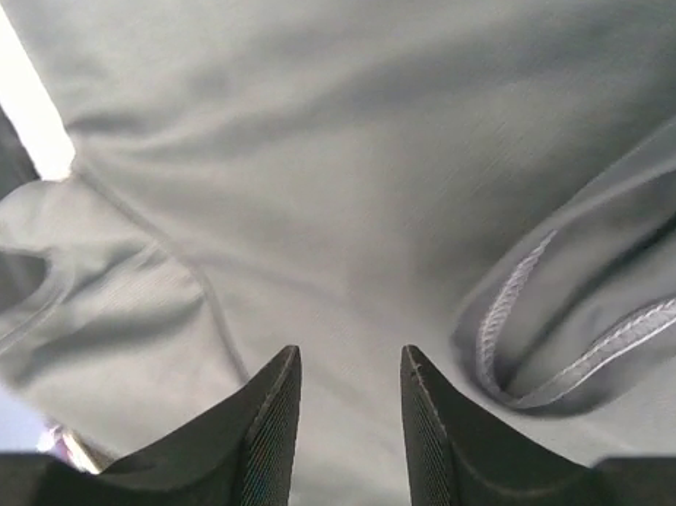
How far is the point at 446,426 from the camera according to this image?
0.088 meters

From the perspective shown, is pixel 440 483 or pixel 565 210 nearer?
pixel 440 483

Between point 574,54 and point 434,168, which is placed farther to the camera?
point 434,168

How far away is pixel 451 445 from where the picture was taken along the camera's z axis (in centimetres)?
8.0

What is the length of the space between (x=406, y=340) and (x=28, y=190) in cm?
15.1

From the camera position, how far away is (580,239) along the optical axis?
0.148 metres

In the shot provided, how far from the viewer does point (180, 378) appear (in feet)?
0.911

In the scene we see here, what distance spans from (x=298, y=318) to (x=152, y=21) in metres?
0.113

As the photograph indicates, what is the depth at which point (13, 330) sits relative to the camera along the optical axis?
0.905 ft

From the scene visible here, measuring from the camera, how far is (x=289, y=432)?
120 mm

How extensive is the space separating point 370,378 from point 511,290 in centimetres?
7.9

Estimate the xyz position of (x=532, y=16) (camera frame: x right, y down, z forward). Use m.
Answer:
(0.045, -0.055, 0.134)

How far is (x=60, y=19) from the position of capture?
0.209m

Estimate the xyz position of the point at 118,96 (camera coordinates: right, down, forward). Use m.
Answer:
(-0.079, -0.056, 0.212)

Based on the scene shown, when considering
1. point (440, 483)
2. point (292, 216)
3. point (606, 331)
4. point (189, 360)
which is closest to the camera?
point (440, 483)

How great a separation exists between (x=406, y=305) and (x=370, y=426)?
65 mm

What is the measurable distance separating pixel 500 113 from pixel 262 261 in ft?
0.342

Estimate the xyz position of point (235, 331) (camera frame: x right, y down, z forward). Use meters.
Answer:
(-0.043, 0.033, 0.241)

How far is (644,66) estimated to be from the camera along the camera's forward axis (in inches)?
5.00

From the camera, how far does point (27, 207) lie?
217mm

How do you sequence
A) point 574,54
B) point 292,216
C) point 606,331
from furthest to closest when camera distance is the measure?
point 292,216
point 606,331
point 574,54

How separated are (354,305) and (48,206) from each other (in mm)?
121

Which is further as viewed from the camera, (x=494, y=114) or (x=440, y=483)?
(x=494, y=114)
